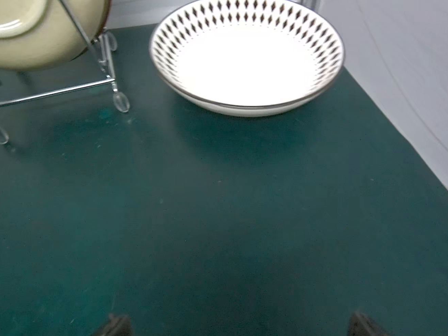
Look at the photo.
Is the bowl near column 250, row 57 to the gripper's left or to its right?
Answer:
right
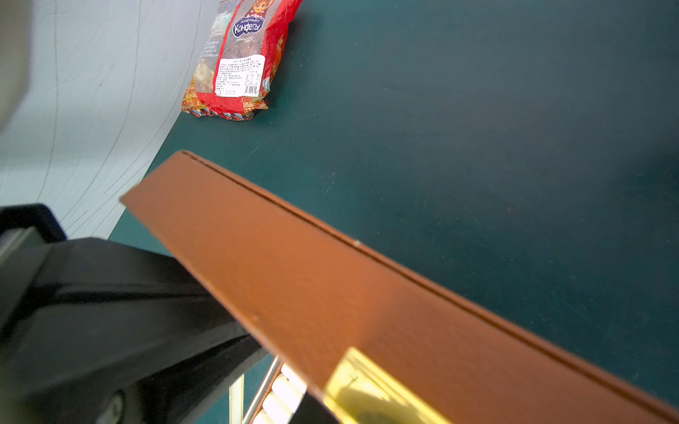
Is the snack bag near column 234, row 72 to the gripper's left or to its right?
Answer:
left
